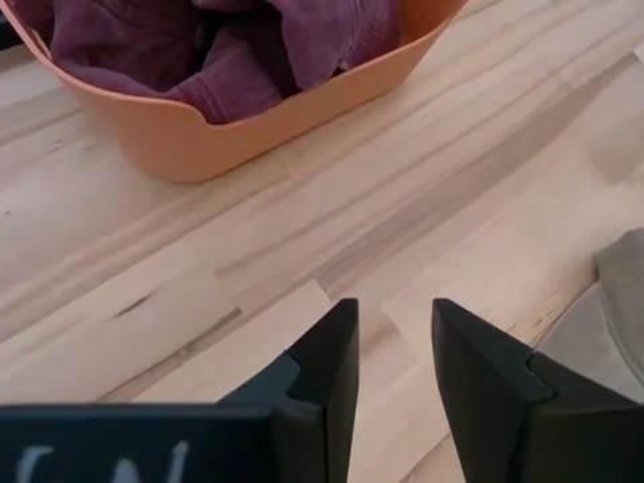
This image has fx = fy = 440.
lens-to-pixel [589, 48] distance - 42 centimeters
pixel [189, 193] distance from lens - 30 centimeters
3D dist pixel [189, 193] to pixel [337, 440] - 25 centimeters
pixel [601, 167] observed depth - 37 centimeters
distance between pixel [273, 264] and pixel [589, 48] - 39 centimeters
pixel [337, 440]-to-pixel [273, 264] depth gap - 22 centimeters
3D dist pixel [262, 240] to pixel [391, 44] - 18 centimeters
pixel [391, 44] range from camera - 33 centimeters
